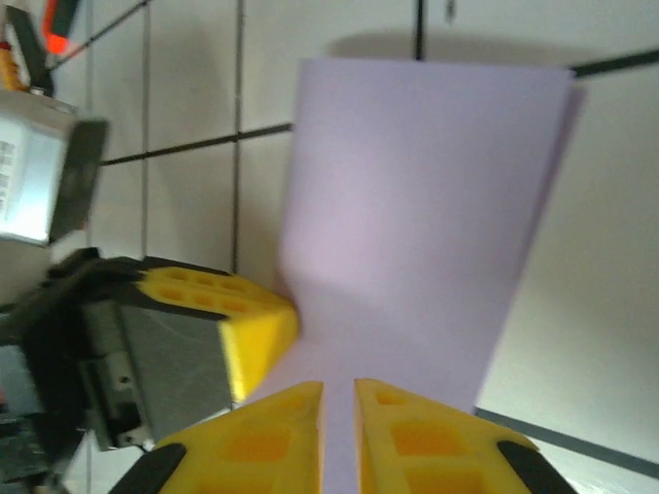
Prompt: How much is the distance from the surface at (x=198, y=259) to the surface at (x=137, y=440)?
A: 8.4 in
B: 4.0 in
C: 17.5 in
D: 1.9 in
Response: B

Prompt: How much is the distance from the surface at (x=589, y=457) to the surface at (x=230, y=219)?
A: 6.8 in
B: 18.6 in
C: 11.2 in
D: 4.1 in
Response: A

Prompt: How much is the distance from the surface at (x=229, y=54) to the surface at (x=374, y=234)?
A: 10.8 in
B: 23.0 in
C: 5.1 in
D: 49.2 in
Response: C

